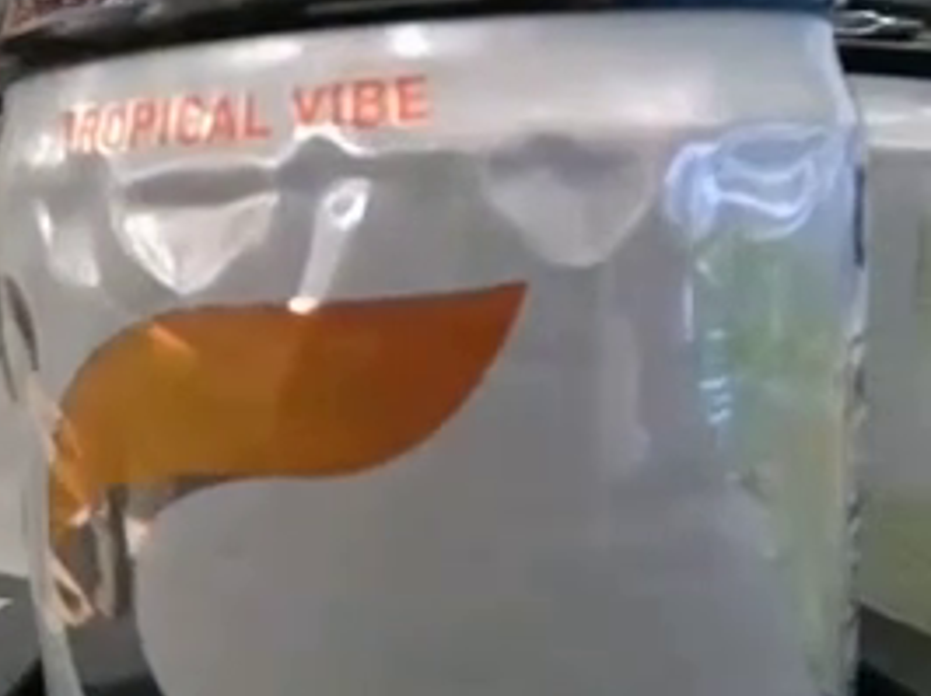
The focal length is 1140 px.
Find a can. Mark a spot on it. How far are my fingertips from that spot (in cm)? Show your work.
Where the fingertips would meet: pixel (441, 635), depth ≈ 10.9 cm
Can: pixel (425, 306), depth ≈ 6.0 cm
Forward = object depth − fingertip depth = 6.0 − 10.9 = -4.9 cm
Right of the fingertips ≈ -0.6 cm
Down from the fingertips ≈ -2.6 cm
Total distance = √(forward² + right² + down²) = √((-4.9)² + (-0.6)² + (-2.6)²) = 5.6 cm
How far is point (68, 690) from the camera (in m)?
0.07
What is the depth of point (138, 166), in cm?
6.4
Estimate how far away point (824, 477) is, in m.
0.07
